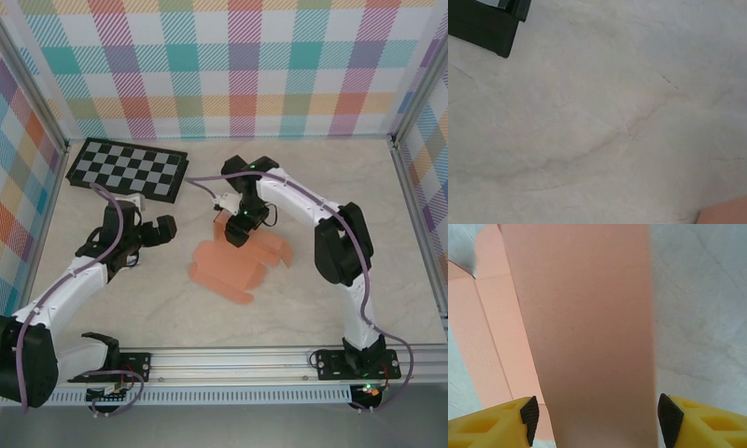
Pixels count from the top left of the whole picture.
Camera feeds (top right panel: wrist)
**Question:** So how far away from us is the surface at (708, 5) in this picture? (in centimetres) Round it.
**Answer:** Along the camera's viewing axis, the surface at (708, 5) is 39 centimetres out.

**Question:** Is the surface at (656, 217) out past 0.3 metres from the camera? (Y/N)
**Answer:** N.

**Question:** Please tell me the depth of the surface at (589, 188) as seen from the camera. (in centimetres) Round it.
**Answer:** The estimated depth of the surface at (589, 188) from the camera is 24 centimetres.

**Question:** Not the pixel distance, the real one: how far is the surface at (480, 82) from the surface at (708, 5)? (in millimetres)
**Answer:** The segment joining the surface at (480, 82) and the surface at (708, 5) has a length of 253 millimetres.

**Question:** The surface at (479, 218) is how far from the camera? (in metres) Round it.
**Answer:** The camera is separated from the surface at (479, 218) by 0.20 metres.

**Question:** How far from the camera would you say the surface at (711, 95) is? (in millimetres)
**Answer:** The z-distance from the camera to the surface at (711, 95) is 341 millimetres.

